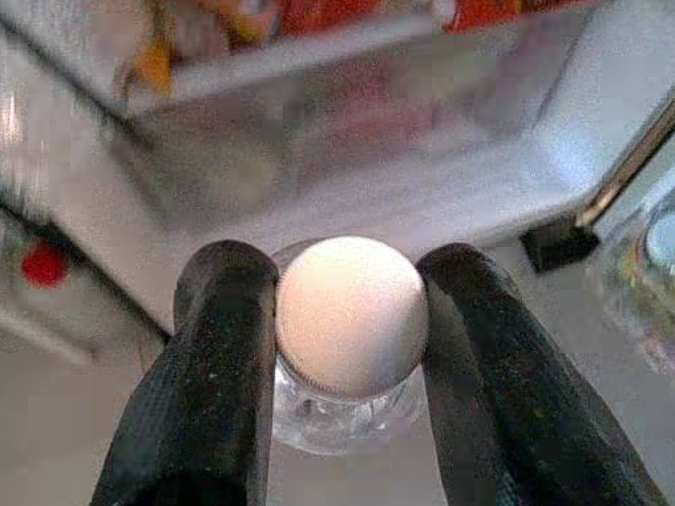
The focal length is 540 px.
Q: Which lies at a shorter distance from the camera: the white cap @ [352, 319] or the surface at [532, 138]?
A: white cap @ [352, 319]
Q: Which lies at a shorter distance from the camera: the surface at [452, 178] or the surface at [560, 7]?
A: surface at [560, 7]
Q: Which lies at a shorter distance from the camera: the surface at [573, 63] or the surface at [243, 20]?
A: surface at [243, 20]
Q: Which lies at a shorter distance from the camera: the surface at [101, 194] or the surface at [444, 148]?
A: surface at [101, 194]
